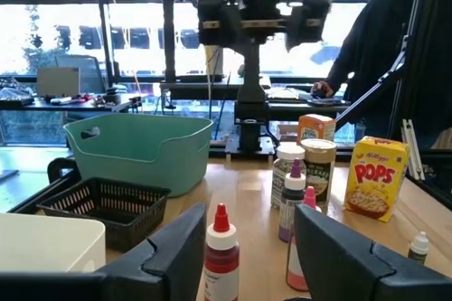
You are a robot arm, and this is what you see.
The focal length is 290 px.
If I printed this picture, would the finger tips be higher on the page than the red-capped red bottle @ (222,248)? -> yes
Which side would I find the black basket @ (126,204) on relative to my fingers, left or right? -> left
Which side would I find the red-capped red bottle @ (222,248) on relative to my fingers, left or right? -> left
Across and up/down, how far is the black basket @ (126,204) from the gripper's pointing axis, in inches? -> left 6.7, down 6.7
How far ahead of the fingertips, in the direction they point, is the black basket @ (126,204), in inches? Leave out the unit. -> 13.2
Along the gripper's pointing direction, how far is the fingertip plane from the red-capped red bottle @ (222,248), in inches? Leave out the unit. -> 5.0
